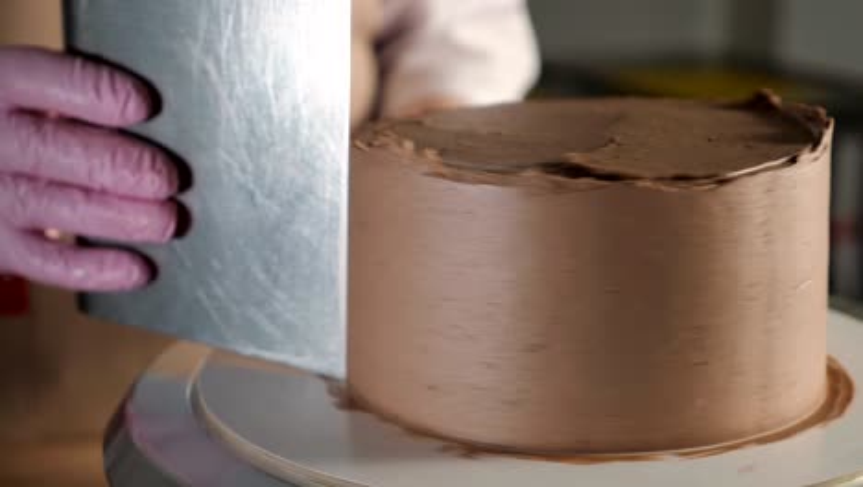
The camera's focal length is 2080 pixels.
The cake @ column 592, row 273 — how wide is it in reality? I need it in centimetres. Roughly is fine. Approximately 17 centimetres
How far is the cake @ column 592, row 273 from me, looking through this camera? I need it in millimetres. Approximately 751 millimetres
